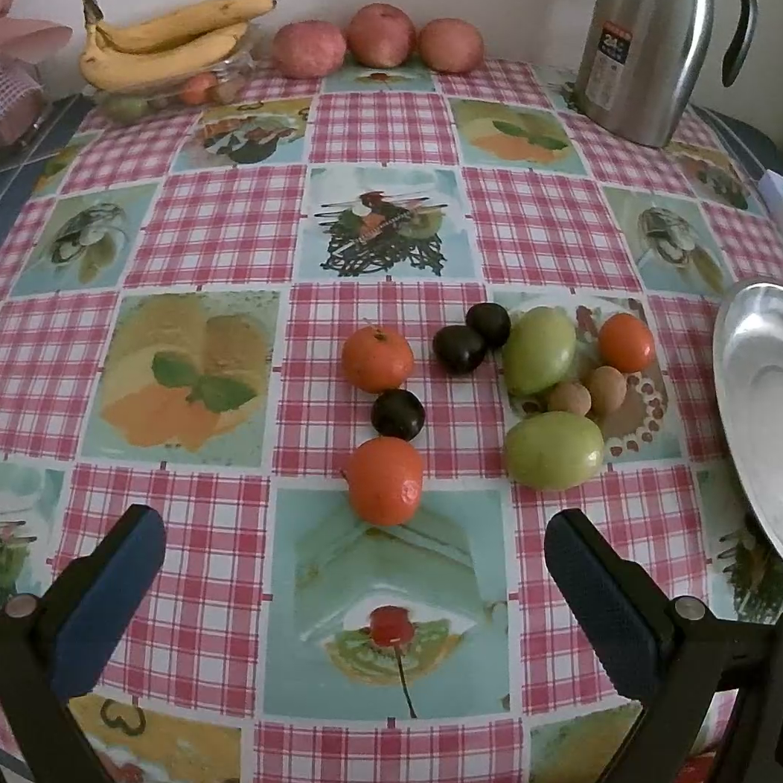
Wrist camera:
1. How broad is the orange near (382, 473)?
about 1.3 in
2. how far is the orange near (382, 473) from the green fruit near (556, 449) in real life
about 3.2 in
